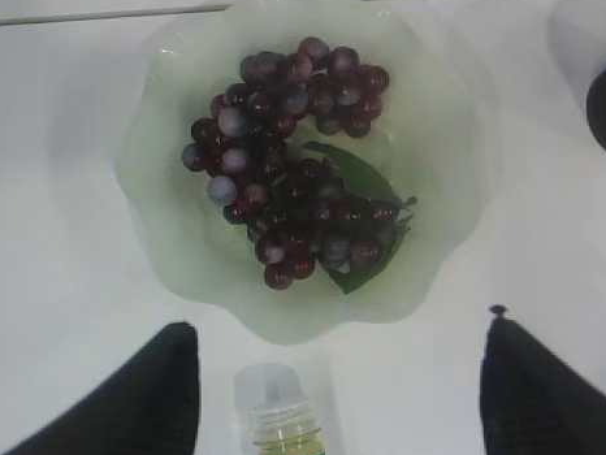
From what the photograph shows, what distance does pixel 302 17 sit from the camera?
402 millimetres

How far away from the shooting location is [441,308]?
426 mm

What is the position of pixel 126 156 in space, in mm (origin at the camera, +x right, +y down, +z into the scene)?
(-105, -42, 386)

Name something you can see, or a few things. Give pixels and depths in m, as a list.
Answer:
- plate (446,103): 0.403 m

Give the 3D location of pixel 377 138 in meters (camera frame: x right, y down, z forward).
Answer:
(0.051, -0.061, 0.433)

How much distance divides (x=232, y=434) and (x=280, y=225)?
13.8cm

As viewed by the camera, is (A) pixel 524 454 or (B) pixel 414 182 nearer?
(A) pixel 524 454

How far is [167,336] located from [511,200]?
36.9 centimetres

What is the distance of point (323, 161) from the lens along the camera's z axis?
38.0 centimetres

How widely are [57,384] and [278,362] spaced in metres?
0.137

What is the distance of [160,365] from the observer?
10.0 cm

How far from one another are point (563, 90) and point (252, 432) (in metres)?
0.318

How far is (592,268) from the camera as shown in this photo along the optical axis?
0.434 metres

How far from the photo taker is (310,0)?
15.75 inches

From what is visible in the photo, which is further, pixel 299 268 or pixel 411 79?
pixel 411 79

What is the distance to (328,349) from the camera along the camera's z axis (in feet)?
1.378

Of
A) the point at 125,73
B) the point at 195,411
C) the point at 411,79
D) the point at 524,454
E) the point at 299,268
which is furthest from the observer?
the point at 125,73

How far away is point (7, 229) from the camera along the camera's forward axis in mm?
423
